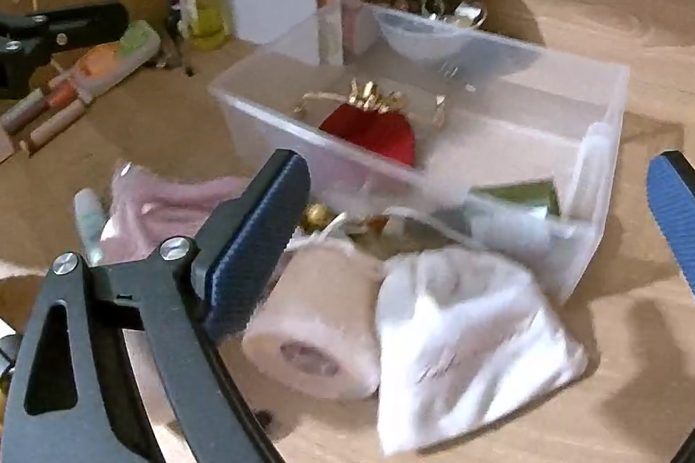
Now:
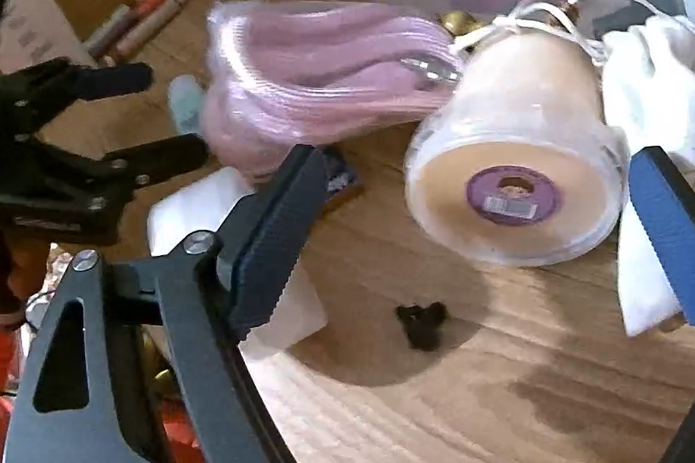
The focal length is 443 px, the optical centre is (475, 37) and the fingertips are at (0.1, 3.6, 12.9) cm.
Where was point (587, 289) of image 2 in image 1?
[365, 419]
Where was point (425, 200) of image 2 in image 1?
[253, 352]
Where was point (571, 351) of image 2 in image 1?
[350, 456]
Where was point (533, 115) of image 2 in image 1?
[320, 320]
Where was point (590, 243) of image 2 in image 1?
[362, 395]
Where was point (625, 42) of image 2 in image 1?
[399, 269]
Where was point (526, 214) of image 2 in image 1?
[316, 372]
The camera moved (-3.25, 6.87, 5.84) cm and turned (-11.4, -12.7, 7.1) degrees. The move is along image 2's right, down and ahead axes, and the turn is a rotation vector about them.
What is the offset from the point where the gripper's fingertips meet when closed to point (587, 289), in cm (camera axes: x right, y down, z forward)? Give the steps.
Same point in image 1: (365, 419)
Lens distortion: too large to triangulate
Depth by eye ≈ 13.3 cm
Right of the camera ≈ 3.9 cm
Down from the camera ≈ 8.8 cm
From the fingertips = (right, down, depth) - fingertips = (3.9, 8.8, 13.3) - (0.1, 3.6, 12.9) = (3.8, 5.2, 0.4) cm
Between the fingers? no
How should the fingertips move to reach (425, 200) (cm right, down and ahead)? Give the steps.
Same point in image 1: (253, 352)
Lens distortion: too large to triangulate
Depth by eye ≈ 12.7 cm
Right of the camera ≈ -1.5 cm
Down from the camera ≈ 4.9 cm
From the fingertips = (right, down, depth) - fingertips = (-1.5, 4.9, 12.7) - (0.1, 3.6, 12.9) = (-1.6, 1.3, -0.2) cm
Between the fingers? maybe
